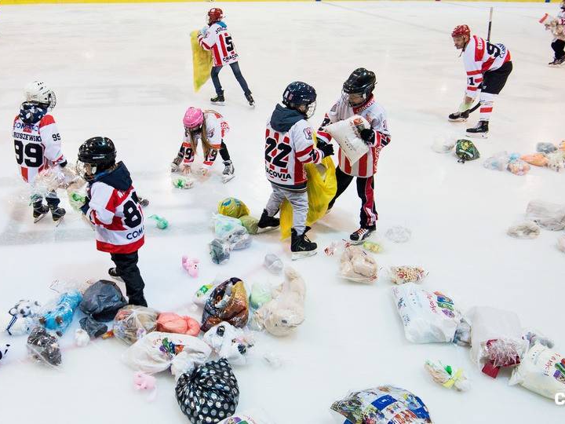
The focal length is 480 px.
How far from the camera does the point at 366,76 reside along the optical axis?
12.7ft

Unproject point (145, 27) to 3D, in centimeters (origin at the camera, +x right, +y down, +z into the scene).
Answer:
(-442, -597, 1581)

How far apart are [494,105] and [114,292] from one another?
7.52 m

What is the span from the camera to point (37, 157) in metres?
4.30

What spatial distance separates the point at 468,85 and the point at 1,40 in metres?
12.7

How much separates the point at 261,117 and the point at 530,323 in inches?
206

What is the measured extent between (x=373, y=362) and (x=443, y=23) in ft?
58.9

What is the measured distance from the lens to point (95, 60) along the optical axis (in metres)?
11.2

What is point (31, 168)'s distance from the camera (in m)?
4.35

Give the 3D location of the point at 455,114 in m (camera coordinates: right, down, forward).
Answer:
(2.79, -1.57, 7.63)

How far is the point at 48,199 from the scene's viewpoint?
4.55 meters

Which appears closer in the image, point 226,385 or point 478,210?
point 226,385

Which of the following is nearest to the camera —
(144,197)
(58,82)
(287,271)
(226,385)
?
(226,385)

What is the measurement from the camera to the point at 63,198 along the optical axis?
505cm

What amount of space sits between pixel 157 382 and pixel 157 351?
0.61ft

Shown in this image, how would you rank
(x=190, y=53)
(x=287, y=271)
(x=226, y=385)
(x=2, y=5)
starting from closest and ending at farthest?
(x=226, y=385)
(x=287, y=271)
(x=190, y=53)
(x=2, y=5)

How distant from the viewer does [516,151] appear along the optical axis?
648 cm

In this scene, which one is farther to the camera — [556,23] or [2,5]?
[2,5]

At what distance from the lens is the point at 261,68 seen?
10.6 m

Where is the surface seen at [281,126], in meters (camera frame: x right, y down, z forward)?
(-0.01, -0.67, 3.76)

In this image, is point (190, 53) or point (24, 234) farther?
point (190, 53)

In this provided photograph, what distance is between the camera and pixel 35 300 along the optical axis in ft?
11.7

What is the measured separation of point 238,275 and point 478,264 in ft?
6.72
